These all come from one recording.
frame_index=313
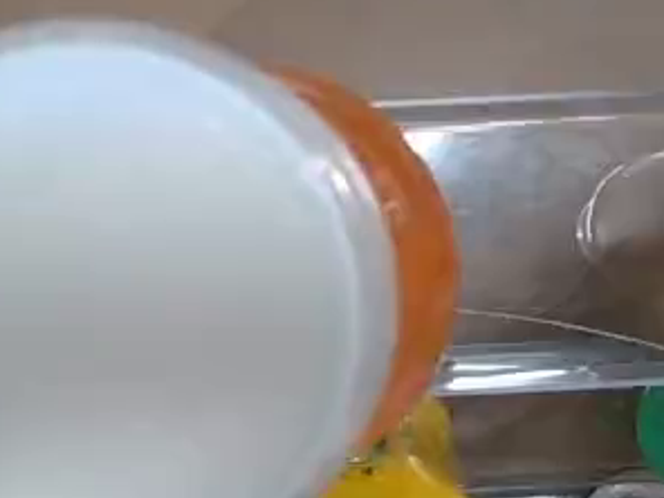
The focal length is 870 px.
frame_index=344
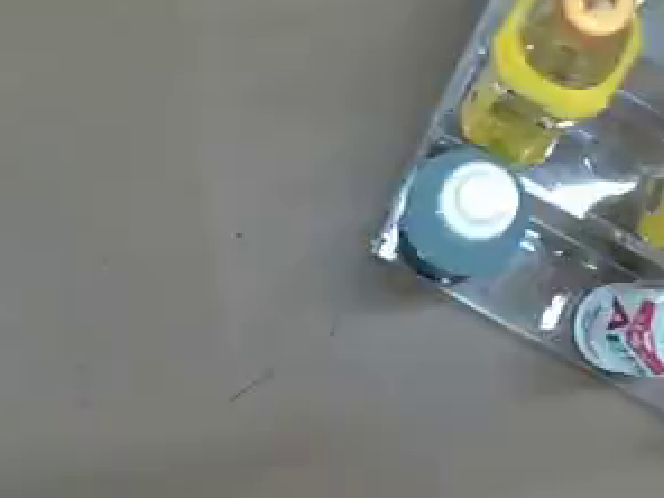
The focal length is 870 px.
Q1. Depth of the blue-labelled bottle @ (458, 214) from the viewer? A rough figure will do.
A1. ~17 in

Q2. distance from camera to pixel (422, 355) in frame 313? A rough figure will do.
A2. ~5 in

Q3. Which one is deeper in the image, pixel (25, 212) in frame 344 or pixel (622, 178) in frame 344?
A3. Pixel (25, 212) in frame 344

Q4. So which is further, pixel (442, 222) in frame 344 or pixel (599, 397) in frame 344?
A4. Pixel (599, 397) in frame 344

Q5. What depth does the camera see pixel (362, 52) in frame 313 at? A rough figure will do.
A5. ~17 in

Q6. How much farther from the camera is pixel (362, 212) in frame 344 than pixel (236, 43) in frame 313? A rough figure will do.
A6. 9 in

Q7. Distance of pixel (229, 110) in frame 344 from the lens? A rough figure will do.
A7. ~27 in

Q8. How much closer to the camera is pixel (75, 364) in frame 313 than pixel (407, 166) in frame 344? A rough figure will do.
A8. 24 in

